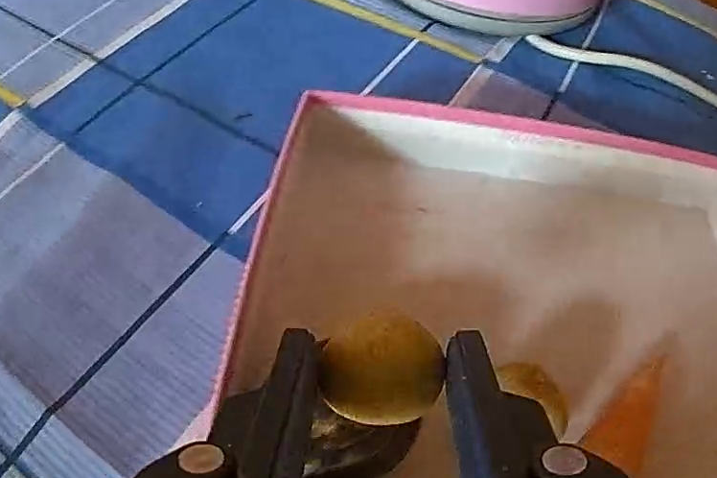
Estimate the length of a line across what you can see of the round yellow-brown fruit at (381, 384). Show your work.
Physical size ≈ 2.4 cm
Edges: (381, 311), (381, 424)
Size in the image = 424 − 311 = 113 px
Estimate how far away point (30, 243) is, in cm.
19.1
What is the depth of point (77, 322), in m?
0.173
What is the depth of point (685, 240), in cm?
21.8
